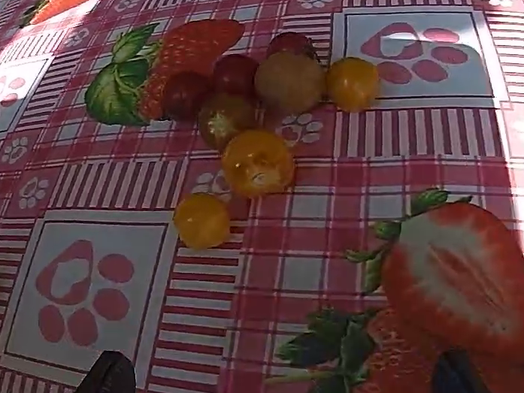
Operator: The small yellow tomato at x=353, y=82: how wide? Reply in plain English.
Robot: Roughly 0.02m.
